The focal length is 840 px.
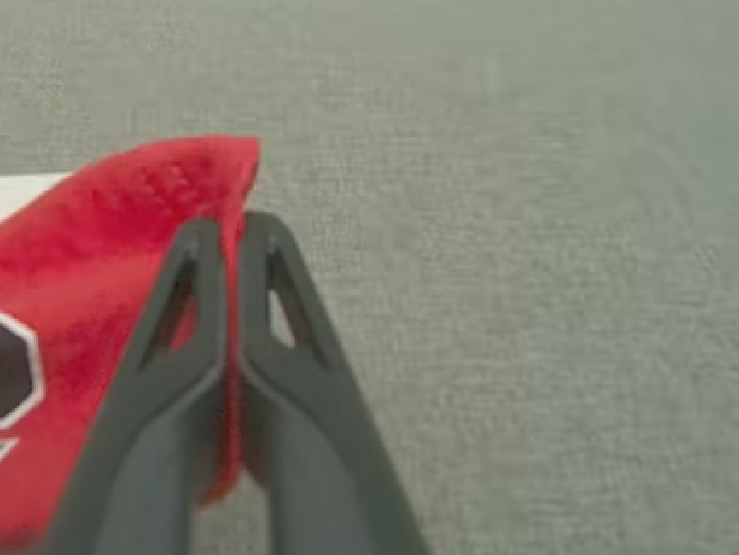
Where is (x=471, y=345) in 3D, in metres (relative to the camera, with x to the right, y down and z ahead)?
(0.024, 0.016, 0.220)

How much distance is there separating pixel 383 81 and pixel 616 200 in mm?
88

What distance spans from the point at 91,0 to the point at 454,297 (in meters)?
0.21

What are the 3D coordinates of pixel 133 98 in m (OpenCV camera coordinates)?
(-0.080, -0.061, 0.276)

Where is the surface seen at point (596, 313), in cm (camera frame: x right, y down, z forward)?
(5.7, 0.8, 23.4)

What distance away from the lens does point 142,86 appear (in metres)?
0.28

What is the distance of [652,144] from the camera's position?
291 millimetres

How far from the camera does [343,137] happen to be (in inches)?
10.76

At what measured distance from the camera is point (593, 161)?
28.0 cm

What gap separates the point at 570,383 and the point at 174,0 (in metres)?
0.22

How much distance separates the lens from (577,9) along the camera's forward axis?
35.9 cm

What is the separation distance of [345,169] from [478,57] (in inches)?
3.54

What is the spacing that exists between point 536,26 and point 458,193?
0.12 m

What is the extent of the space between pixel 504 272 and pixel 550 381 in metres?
0.04

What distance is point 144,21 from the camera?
31.7cm

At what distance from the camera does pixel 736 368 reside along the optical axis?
0.23 metres

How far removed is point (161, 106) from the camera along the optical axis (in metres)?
0.27

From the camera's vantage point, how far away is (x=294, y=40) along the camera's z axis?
0.32 m
